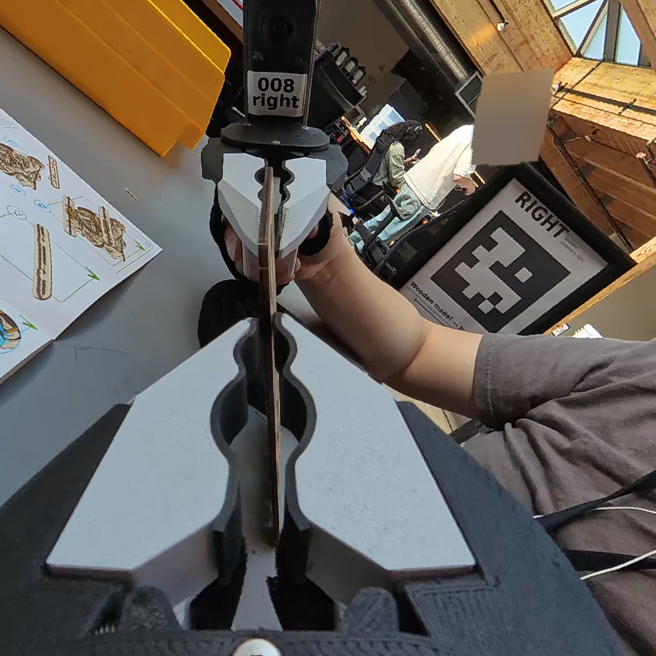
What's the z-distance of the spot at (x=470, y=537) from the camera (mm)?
The camera is 70 millimeters from the spot at (x=470, y=537).
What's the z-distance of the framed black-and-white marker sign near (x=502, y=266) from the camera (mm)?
The camera is 797 millimeters from the framed black-and-white marker sign near (x=502, y=266).
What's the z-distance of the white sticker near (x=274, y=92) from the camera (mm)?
The camera is 308 millimeters from the white sticker near (x=274, y=92).
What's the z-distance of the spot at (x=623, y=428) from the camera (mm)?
The camera is 395 millimeters from the spot at (x=623, y=428).
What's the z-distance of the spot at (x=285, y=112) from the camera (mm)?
The camera is 320 millimeters from the spot at (x=285, y=112).
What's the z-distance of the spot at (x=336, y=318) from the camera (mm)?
The camera is 447 millimeters from the spot at (x=336, y=318).
